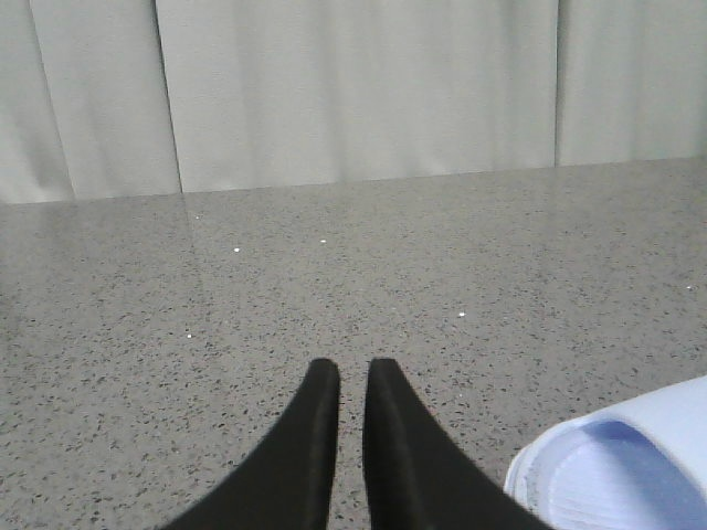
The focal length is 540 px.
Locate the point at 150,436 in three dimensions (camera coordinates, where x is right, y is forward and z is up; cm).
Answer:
(-9.3, 25.0, -8.8)

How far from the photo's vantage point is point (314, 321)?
1.110 ft

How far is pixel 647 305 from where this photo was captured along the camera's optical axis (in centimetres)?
33.3

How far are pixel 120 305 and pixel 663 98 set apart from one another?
61.4 centimetres

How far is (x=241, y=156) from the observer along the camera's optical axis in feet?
1.989

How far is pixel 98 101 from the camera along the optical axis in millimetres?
567

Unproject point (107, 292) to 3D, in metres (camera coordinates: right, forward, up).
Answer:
(-0.179, 0.399, -0.036)

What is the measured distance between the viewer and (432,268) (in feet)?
1.320

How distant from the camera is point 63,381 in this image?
0.296 meters

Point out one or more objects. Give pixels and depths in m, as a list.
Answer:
- slipper (619,469): 0.192 m

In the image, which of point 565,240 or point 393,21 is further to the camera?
point 393,21

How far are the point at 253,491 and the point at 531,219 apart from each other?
0.456m

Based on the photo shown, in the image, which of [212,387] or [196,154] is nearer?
[212,387]

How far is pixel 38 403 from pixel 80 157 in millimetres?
377

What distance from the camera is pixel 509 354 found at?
0.961 feet

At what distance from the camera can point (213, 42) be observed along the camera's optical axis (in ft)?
1.830

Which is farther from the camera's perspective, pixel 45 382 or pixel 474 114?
pixel 474 114

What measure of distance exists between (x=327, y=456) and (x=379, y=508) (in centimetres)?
1.8
